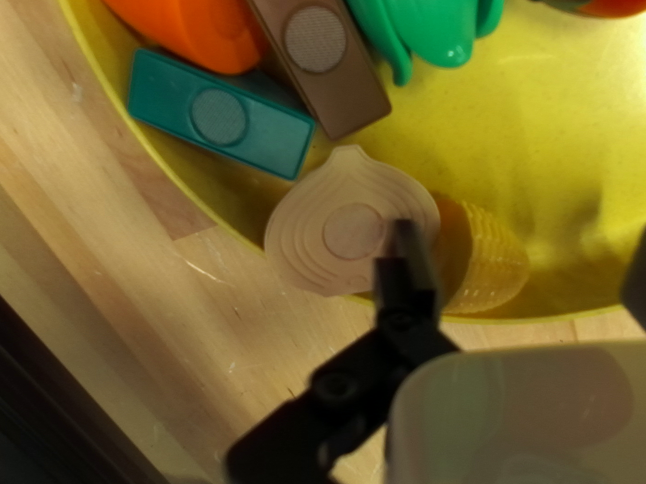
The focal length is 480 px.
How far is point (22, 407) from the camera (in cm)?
18.7
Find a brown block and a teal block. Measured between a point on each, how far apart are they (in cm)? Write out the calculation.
Brown block: pixel (320, 67), depth: about 12.2 cm
Teal block: pixel (219, 117), depth: about 13.1 cm
Difference in the image plane: about 3.0 cm
Depth difference = 13.1 - 12.2 = 0.9 cm
Straight-line distance = sqrt(difference in the image plane^2 + depth difference^2) = sqrt(3.0^2 + 0.9^2) = 3.1 cm
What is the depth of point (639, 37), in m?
0.140
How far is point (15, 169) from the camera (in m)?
0.179
